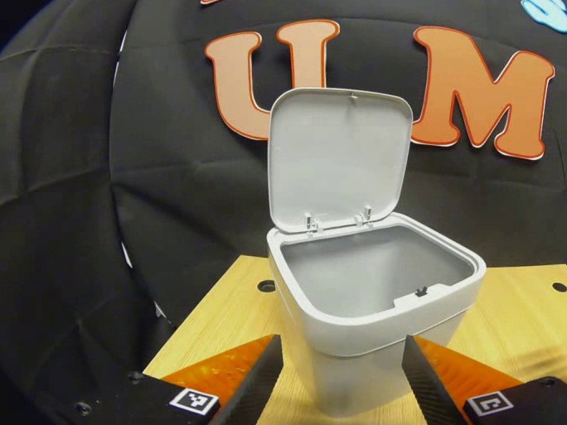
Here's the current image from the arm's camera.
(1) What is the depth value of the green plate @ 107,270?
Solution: Not in this picture
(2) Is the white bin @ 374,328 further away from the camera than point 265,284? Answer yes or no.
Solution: No
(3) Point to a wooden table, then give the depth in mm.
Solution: 540,320, 355 mm
